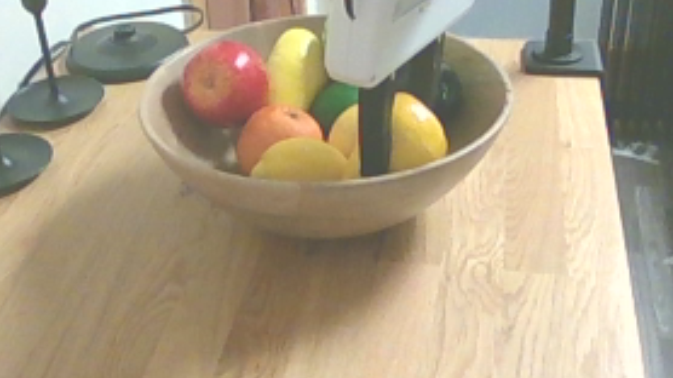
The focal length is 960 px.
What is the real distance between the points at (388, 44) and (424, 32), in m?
0.064
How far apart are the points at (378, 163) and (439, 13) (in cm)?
11.8
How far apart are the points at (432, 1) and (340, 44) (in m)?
0.100
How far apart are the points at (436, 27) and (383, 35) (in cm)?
9.8
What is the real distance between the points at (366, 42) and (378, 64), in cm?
2.1
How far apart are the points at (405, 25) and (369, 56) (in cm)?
5.1
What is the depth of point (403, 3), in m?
0.639
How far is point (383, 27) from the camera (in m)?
0.613
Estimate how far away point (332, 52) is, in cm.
62.1
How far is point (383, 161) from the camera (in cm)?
70.6
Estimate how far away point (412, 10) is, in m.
0.651
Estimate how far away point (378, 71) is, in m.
0.624
